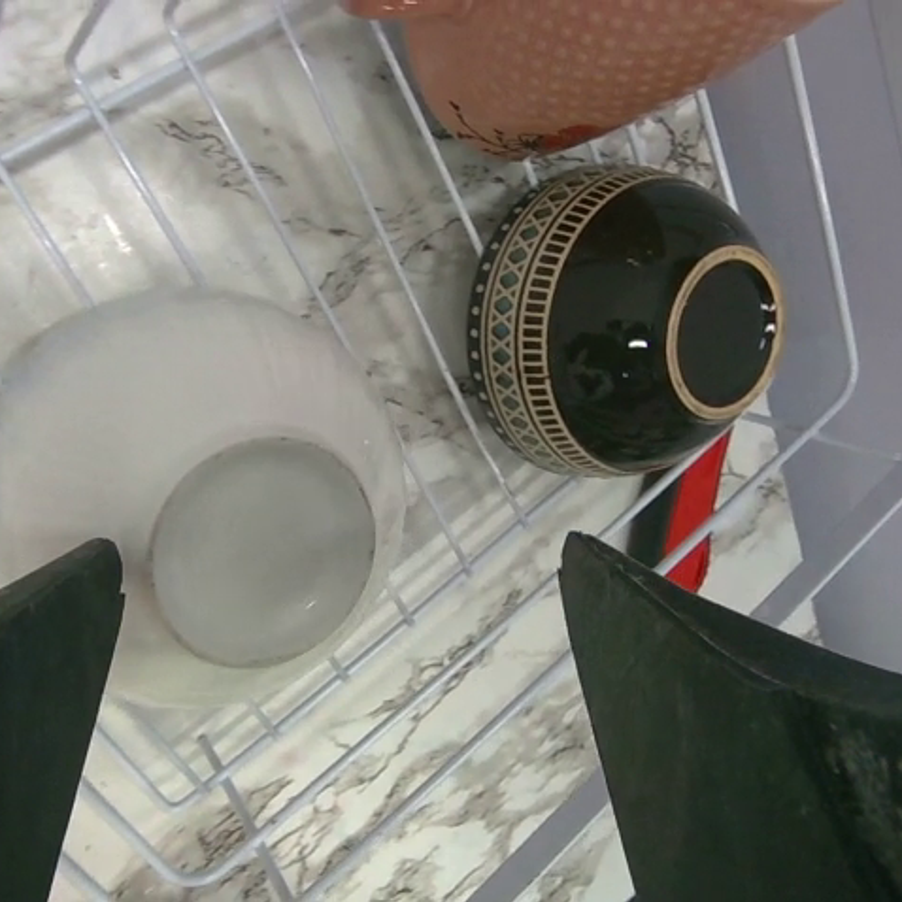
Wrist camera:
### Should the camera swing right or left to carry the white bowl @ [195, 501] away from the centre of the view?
Right.

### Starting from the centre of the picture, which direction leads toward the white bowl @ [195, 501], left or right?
Left.

